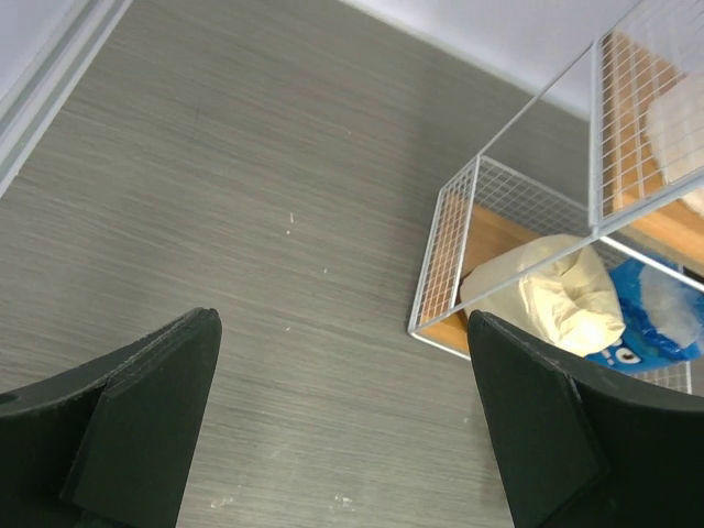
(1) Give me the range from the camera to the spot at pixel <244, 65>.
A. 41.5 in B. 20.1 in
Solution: B
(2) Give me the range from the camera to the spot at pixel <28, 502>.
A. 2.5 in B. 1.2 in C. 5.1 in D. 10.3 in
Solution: A
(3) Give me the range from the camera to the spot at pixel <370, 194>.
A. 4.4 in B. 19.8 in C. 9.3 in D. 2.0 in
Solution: B
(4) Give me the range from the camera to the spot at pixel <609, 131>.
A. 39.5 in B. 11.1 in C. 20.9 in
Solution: B
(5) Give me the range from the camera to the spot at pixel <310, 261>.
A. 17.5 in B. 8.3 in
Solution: A
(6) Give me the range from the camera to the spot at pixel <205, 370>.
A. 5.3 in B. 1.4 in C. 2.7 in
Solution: A
